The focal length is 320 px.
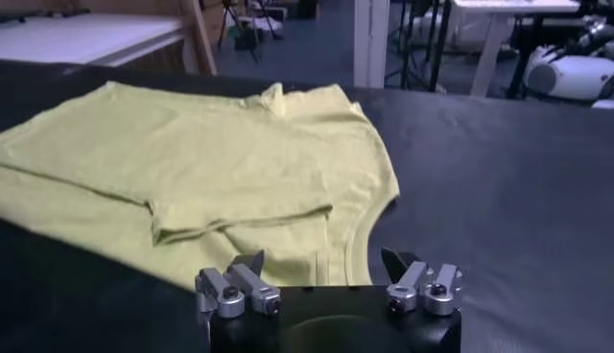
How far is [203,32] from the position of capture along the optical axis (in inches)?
45.24

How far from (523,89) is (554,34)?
1184 mm

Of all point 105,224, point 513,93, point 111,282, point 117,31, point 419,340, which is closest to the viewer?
point 419,340

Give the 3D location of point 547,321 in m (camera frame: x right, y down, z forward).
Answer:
(0.171, 0.100, 0.225)

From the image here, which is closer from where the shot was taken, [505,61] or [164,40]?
[164,40]

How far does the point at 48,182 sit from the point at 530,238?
0.530 metres

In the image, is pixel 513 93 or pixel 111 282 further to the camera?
pixel 513 93

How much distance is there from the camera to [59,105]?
57.6cm

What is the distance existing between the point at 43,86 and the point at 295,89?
53.1 cm

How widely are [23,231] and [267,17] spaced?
423.6cm

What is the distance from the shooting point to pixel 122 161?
1.350 ft

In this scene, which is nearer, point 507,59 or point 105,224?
point 105,224

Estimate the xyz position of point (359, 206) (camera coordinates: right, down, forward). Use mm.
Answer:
(51, 25, 324)

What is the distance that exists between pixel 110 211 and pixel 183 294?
14.9 centimetres

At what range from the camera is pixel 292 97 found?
540mm

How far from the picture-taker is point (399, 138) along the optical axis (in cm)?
42.7

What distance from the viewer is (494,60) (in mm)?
1239

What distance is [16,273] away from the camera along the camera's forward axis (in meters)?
0.282

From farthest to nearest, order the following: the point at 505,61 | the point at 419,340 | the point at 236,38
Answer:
the point at 236,38
the point at 505,61
the point at 419,340

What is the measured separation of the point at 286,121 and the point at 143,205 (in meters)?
0.230

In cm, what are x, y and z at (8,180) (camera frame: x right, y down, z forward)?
(-37.4, -0.2, 39.0)

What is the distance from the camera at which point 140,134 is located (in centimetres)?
46.9

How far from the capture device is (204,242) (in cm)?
29.6
